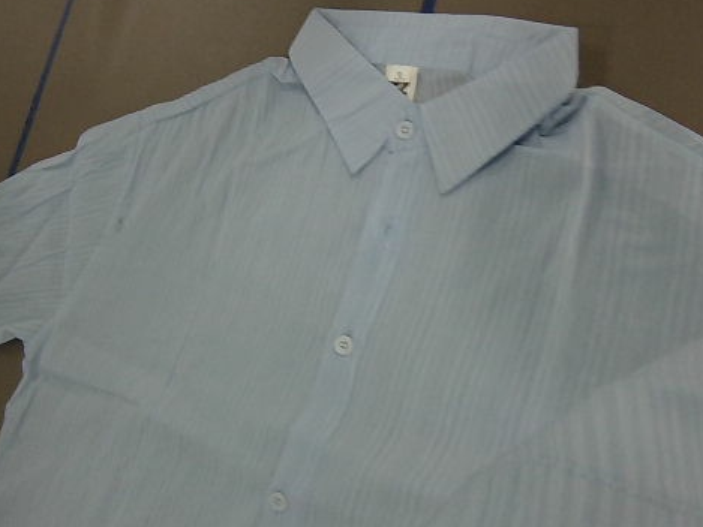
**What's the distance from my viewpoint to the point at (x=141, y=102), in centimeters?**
Approximately 58.8 cm.

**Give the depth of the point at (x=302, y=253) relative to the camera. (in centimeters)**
Roughly 47.8 cm from the viewpoint.

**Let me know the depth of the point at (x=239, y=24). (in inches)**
Around 21.8 in.

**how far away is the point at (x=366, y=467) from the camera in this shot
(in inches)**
The camera is 16.5 in from the point at (x=366, y=467).

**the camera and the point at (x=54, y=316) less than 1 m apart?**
yes

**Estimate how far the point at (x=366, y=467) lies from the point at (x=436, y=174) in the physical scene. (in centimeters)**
It comes to 18.6 cm.

